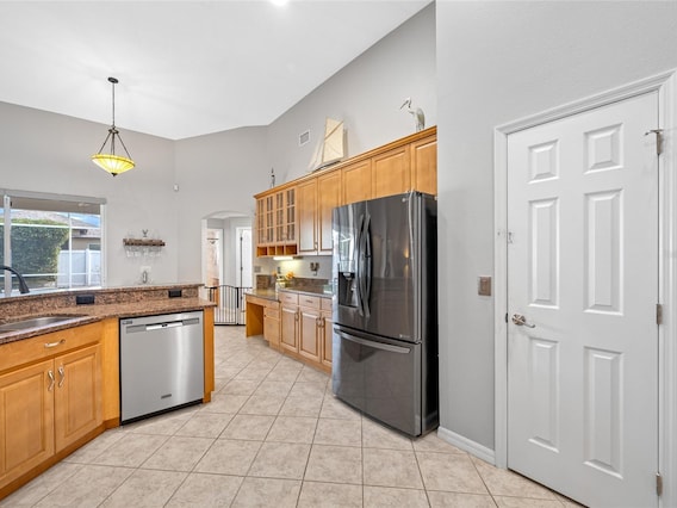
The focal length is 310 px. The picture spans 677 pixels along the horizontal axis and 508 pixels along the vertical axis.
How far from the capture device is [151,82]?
4.19m

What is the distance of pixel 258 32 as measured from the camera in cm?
334

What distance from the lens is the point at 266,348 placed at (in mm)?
4729

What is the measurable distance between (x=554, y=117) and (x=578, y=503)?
2.15 m

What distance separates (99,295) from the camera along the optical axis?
2862mm

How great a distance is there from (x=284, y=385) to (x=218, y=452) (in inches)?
48.2

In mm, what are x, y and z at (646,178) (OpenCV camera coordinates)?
(1454, -359, 1548)

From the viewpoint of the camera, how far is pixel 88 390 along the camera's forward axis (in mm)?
2205

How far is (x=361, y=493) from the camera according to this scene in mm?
1816

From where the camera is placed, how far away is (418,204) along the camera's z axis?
236cm

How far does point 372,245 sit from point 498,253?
937 millimetres

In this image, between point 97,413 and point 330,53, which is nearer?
point 97,413

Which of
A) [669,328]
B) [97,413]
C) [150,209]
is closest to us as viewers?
[669,328]

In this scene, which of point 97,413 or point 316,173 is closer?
point 97,413

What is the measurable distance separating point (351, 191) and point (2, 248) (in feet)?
17.4

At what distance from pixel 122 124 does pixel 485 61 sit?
5.95 meters

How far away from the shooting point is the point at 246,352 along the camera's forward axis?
14.9ft

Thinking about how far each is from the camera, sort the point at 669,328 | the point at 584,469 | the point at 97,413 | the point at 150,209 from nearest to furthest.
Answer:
the point at 669,328, the point at 584,469, the point at 97,413, the point at 150,209

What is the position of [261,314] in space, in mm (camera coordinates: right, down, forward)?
(-1410, 1095, 5602)

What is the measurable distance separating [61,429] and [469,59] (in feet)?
12.3

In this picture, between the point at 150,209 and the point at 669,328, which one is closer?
the point at 669,328

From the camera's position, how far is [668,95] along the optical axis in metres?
1.48

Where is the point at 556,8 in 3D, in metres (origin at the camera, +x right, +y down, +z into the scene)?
(1.22, -1.38, 1.81)
